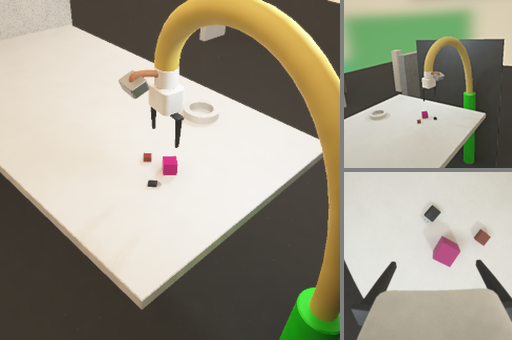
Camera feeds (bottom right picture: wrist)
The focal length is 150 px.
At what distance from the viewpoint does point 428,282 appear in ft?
1.04

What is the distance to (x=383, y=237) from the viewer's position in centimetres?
27.6

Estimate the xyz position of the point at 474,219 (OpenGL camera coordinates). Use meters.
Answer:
(0.084, 0.065, -0.254)

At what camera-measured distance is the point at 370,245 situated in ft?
0.93

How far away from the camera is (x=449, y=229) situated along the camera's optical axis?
10.39 inches

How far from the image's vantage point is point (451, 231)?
0.27m

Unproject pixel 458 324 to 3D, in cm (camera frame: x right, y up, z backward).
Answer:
(1.1, -2.5, -5.0)

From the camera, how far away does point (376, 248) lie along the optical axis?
0.941 feet

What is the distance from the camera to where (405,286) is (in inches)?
12.75

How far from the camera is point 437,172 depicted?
8.70 inches

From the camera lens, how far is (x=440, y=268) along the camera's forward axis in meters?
0.30
